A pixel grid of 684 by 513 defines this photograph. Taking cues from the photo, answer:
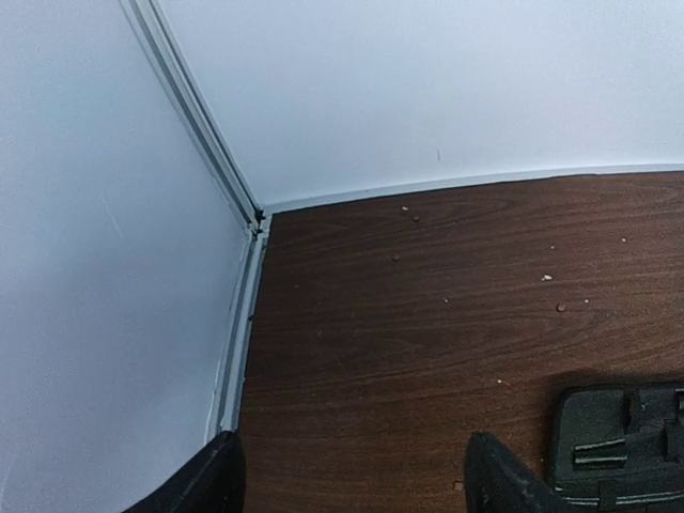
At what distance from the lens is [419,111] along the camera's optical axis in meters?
0.44

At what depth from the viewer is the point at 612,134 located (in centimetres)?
43.2

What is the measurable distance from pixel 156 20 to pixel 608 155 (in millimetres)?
677

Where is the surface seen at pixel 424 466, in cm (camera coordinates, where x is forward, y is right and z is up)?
(29.2, 6.8, -18.3)

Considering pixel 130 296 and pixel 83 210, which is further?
pixel 130 296

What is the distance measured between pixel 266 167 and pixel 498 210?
343 mm

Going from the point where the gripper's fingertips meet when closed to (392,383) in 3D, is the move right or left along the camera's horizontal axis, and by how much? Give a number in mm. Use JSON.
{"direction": "right", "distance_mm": 41}

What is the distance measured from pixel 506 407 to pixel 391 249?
0.24 metres

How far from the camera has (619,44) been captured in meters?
0.33

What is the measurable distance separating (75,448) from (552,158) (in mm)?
674

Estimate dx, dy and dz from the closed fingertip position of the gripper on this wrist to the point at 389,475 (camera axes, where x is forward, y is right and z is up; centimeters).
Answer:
(20.1, 3.4, -13.9)

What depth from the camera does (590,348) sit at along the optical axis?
0.32 metres

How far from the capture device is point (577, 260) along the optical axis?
385mm

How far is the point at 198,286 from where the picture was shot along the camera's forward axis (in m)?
0.43

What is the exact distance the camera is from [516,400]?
12.16 inches

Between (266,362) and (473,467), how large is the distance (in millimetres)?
338

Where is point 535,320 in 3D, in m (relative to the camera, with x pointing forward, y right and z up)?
(0.354, 0.201, -0.058)

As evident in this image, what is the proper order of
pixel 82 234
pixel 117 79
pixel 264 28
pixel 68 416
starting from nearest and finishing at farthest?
pixel 68 416 < pixel 82 234 < pixel 117 79 < pixel 264 28

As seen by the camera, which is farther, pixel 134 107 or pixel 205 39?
pixel 205 39

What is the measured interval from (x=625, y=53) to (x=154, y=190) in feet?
2.06

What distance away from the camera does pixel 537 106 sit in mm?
419

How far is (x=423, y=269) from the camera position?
0.43 meters

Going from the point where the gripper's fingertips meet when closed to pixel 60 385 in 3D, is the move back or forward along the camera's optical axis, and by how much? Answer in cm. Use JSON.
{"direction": "forward", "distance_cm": 11.0}

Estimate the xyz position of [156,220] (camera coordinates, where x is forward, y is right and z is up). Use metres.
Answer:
(0.360, -0.217, 0.051)

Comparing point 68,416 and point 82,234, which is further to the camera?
point 82,234

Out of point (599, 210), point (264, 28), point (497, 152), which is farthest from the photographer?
point (497, 152)

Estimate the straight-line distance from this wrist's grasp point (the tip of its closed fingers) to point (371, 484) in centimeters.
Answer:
24.7
